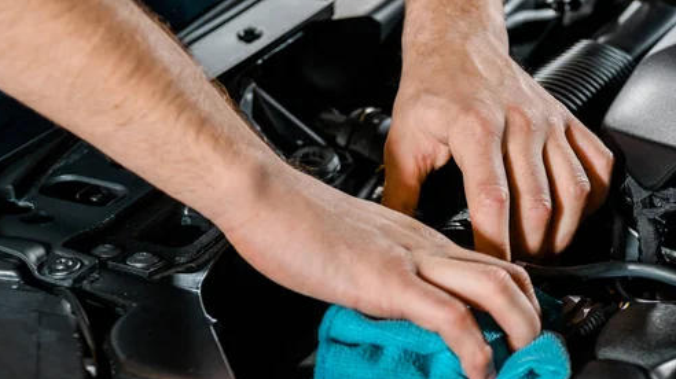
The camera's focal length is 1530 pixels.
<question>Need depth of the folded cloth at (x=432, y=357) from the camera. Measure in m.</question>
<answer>Maybe 0.893 m.</answer>
